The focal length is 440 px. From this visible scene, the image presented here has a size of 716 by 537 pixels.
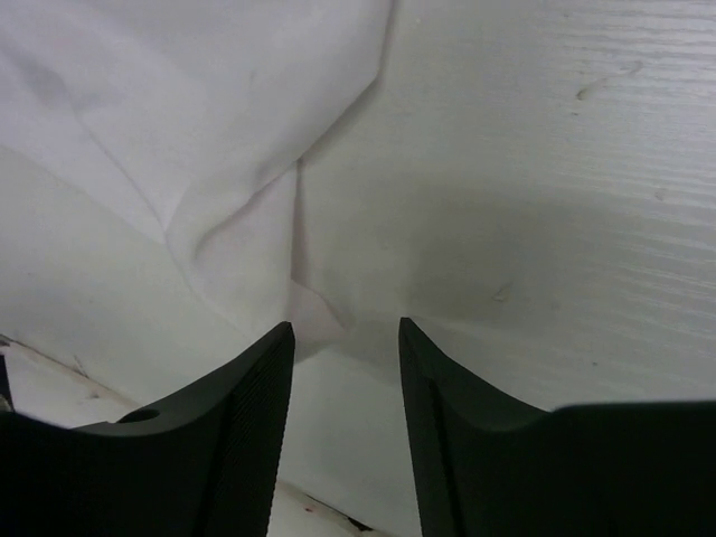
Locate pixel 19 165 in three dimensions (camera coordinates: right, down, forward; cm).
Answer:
(-19.3, -6.1, 24.7)

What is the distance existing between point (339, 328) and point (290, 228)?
1.70 inches

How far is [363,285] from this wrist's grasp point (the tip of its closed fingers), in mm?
20

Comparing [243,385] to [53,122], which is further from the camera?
[53,122]

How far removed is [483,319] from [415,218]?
4.0 cm

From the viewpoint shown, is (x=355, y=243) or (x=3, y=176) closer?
(x=355, y=243)

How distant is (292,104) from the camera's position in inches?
6.22

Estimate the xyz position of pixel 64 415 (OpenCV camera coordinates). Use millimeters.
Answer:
(-188, 91, 276)

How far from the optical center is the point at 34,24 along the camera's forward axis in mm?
212

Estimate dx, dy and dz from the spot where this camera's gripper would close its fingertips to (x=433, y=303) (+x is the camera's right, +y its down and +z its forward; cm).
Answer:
(3.0, -0.9, 0.2)

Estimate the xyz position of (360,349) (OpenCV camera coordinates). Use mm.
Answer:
(0, 30, 169)

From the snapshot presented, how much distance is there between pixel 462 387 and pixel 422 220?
2.78 inches

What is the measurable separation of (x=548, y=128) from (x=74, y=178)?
227 mm

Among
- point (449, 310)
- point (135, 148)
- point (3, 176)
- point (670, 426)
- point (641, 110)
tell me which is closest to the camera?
point (670, 426)

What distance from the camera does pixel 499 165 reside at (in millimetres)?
131

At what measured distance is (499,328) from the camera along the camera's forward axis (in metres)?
0.143

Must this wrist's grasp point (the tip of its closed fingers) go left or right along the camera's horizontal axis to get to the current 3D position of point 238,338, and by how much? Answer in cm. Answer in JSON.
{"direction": "left", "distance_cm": 5.0}

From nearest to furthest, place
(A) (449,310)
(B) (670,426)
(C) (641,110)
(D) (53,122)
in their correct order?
1. (B) (670,426)
2. (C) (641,110)
3. (A) (449,310)
4. (D) (53,122)

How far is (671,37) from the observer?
106mm

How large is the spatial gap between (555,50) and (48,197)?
258mm

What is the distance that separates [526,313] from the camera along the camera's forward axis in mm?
138

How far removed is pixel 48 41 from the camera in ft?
0.691

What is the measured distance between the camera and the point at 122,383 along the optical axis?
0.820ft

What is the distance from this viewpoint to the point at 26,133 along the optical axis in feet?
0.775

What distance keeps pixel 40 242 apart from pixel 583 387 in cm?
28.8

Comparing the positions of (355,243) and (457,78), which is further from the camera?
(355,243)

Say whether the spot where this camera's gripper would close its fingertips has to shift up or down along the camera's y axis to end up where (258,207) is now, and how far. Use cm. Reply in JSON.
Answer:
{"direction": "up", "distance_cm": 4.5}
